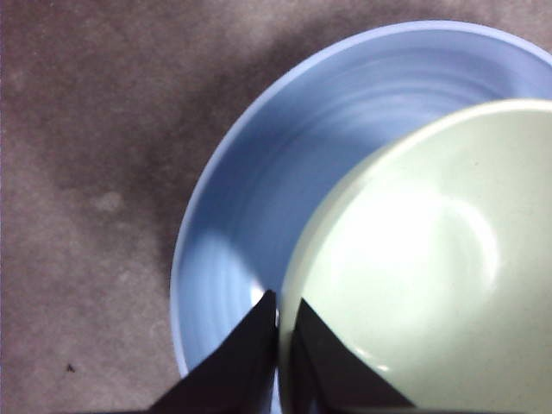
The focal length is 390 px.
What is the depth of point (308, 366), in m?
0.08
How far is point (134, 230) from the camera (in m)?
0.16
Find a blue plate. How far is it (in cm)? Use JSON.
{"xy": [251, 216], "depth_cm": 15.8}
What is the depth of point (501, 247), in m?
0.17
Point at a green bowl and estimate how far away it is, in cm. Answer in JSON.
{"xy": [414, 259], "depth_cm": 16.8}
